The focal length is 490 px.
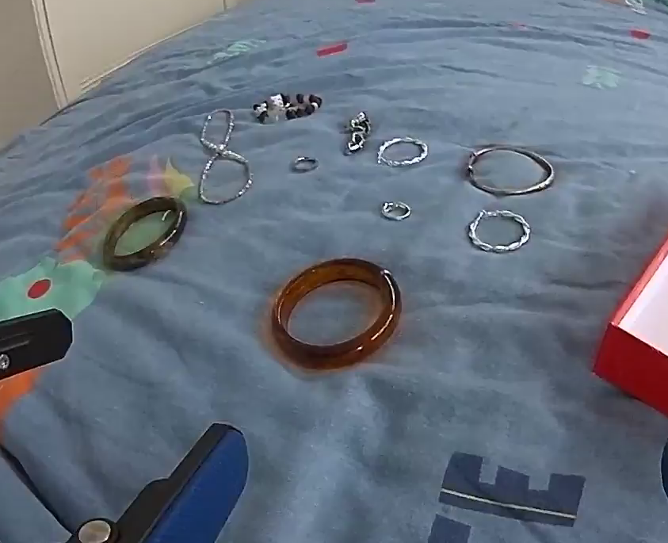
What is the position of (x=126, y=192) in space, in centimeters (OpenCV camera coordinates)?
(-19.7, -7.2, 42.3)

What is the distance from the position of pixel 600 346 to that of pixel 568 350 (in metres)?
0.024

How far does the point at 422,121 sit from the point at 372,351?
10.09 inches

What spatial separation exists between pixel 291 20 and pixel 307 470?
2.666ft

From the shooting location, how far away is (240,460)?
4.19 inches

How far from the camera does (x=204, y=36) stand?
0.842 m

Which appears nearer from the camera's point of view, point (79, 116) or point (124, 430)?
point (124, 430)

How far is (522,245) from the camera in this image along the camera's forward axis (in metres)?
0.285

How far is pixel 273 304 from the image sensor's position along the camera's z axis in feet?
0.952

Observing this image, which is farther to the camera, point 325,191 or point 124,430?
point 325,191

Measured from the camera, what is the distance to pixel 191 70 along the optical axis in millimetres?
660

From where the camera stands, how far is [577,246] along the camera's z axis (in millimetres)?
273

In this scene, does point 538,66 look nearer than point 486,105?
No

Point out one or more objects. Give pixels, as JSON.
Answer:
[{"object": "dark green bangle", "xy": [144, 234]}, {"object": "amber bangle", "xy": [336, 323]}, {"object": "silver chain necklace", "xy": [222, 166]}, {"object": "dark bead bracelet", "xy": [288, 108]}]

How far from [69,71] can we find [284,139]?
100.6 centimetres

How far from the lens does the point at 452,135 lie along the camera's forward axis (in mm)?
400

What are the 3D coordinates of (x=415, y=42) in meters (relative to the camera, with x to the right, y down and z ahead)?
(0.099, -0.318, 0.618)

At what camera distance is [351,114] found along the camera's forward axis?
45.4 cm
